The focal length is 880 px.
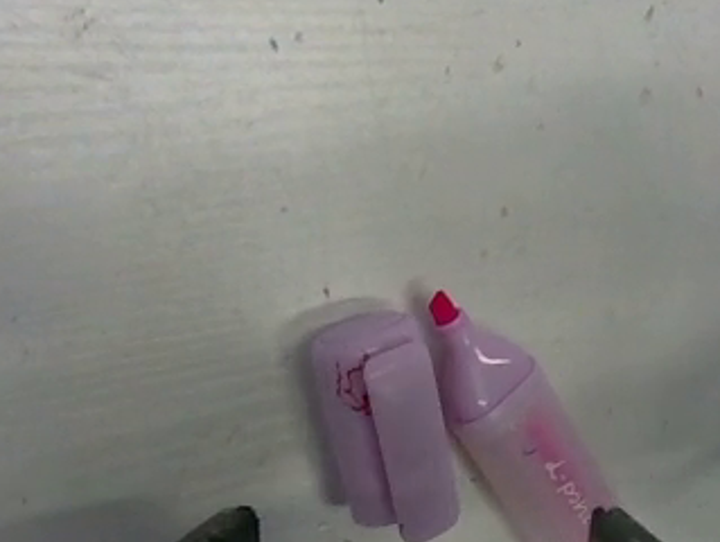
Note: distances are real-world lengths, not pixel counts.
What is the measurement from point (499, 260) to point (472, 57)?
43mm

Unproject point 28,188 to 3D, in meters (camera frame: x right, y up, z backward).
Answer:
(-0.054, 0.013, -0.156)

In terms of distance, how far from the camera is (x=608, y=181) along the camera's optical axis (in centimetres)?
20.4

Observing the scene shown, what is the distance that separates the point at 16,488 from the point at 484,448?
0.089 m

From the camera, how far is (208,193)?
0.167m

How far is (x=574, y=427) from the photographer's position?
0.207 metres

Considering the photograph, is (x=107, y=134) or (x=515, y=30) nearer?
(x=107, y=134)

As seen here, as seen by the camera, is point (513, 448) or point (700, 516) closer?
point (513, 448)

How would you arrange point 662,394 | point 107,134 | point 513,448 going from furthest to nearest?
1. point 662,394
2. point 513,448
3. point 107,134

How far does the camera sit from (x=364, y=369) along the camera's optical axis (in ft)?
0.539

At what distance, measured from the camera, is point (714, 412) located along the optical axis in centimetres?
22.6

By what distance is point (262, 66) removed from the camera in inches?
6.68

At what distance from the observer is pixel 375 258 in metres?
0.182

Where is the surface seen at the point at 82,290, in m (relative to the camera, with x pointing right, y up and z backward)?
(-0.047, -0.004, -0.160)

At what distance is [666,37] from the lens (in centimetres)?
20.7

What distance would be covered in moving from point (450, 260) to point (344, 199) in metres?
0.027

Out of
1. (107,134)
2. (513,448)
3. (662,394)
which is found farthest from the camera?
(662,394)

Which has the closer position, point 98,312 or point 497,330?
point 98,312

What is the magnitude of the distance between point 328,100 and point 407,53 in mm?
20

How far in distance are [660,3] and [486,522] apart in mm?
128

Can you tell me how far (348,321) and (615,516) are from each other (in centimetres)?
6.8

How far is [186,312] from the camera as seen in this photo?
0.167 meters

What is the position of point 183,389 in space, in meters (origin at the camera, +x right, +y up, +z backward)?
(-0.032, -0.022, -0.168)
